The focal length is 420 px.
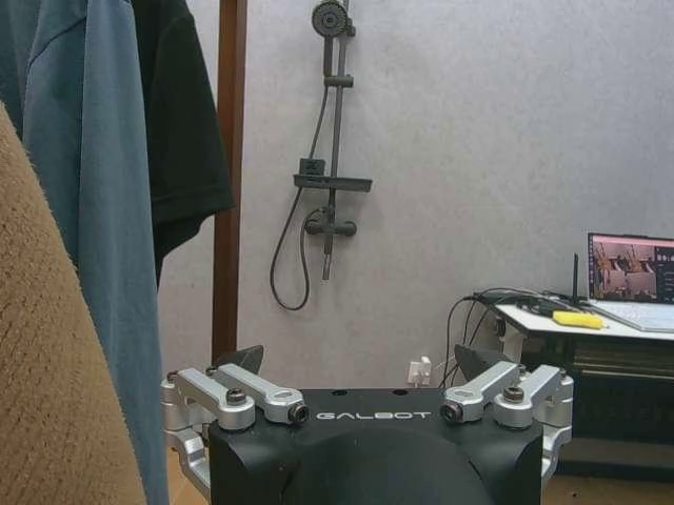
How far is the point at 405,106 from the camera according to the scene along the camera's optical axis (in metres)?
1.56

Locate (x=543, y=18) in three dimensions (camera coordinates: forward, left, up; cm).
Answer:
(151.4, -75.0, 88.1)

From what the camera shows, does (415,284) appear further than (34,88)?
Yes

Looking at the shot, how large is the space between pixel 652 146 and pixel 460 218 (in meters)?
0.77

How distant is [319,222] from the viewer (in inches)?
61.51

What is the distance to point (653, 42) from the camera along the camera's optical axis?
1.51 meters

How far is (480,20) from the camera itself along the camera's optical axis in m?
1.52

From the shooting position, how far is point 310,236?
5.293 feet

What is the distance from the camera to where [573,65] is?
1531mm

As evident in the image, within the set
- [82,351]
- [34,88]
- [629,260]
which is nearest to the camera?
[82,351]

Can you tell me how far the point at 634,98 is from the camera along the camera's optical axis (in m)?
1.54

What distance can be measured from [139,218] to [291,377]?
1.49 m

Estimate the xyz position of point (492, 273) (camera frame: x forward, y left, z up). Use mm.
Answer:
(1626, -598, -61)

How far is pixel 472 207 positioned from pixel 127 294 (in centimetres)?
147.6

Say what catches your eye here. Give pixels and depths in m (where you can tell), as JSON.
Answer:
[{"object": "teal shirt", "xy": [96, 209], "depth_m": 0.270}, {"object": "tan coat", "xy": [53, 348]}]

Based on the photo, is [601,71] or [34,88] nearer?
[34,88]

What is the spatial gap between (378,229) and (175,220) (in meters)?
1.32

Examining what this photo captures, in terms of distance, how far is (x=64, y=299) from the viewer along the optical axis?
188 millimetres
